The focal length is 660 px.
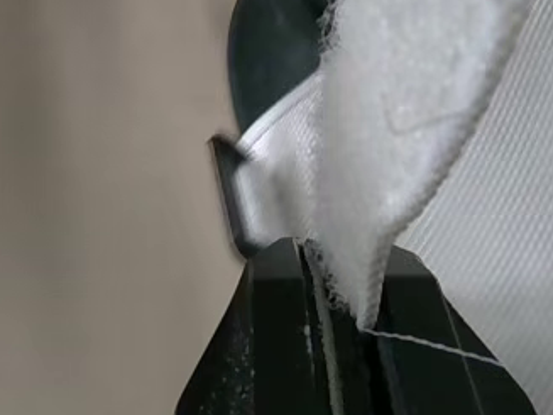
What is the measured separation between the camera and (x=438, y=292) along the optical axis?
0.072 metres

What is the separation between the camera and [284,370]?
0.063m

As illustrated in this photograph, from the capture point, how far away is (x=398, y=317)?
0.068 meters

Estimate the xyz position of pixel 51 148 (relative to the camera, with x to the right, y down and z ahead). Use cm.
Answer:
(-8.4, -2.2, 24.2)

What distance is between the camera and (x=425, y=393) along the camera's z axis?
6.2 cm

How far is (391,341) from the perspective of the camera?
0.218 feet

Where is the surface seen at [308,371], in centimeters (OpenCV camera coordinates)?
(0.3, 1.6, 6.3)

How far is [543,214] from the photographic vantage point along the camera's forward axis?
0.123 metres

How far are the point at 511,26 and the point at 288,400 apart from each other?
43 millimetres

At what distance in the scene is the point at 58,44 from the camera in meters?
0.250

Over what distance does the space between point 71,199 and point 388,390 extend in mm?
190

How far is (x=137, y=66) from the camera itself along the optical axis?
0.229 meters
